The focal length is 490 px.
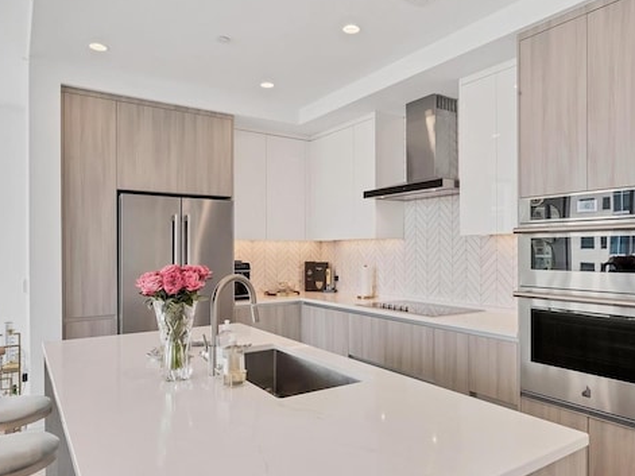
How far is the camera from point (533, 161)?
246cm

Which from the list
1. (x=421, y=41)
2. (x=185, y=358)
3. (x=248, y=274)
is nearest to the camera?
(x=185, y=358)

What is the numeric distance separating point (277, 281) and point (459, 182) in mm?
2315

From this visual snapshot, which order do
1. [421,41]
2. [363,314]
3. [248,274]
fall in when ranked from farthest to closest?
[248,274], [363,314], [421,41]

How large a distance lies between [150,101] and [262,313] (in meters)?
1.92

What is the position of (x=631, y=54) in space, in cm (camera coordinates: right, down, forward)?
(134, -78, 204)

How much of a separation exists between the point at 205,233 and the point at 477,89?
2.34 metres

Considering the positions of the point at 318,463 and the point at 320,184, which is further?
the point at 320,184

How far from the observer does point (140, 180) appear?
3.84 meters

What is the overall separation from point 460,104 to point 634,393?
2.00 metres

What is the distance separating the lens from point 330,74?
3.65 meters

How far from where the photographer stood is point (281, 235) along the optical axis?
4733mm

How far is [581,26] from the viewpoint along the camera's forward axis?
7.39ft

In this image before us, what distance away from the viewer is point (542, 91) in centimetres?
242

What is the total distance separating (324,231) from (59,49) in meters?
2.49

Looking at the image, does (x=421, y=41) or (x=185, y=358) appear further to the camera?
(x=421, y=41)

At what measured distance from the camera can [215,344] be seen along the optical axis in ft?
6.12

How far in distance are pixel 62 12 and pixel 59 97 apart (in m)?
0.89

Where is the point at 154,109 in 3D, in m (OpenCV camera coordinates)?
(-1.25, -0.99, 3.91)

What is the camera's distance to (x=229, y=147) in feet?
14.0

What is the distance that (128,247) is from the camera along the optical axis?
3727 mm

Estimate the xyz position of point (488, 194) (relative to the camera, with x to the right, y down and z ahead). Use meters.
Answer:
(1.07, -0.27, 3.02)

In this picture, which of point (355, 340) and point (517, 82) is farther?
point (355, 340)
